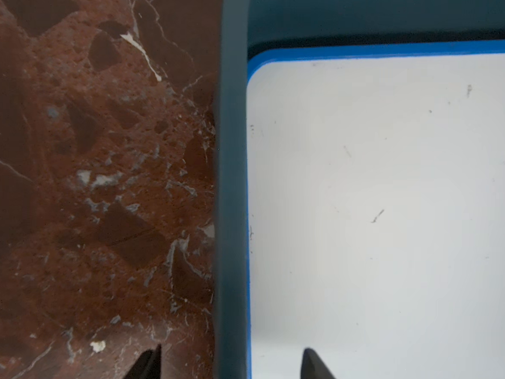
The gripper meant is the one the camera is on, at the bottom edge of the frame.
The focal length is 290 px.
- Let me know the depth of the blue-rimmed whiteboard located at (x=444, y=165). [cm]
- About 13.9 centimetres.
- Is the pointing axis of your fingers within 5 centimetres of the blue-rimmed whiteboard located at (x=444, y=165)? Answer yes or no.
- No.
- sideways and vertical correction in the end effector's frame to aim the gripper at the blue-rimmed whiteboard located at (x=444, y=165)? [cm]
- 10.5 centimetres right; 4.0 centimetres up.
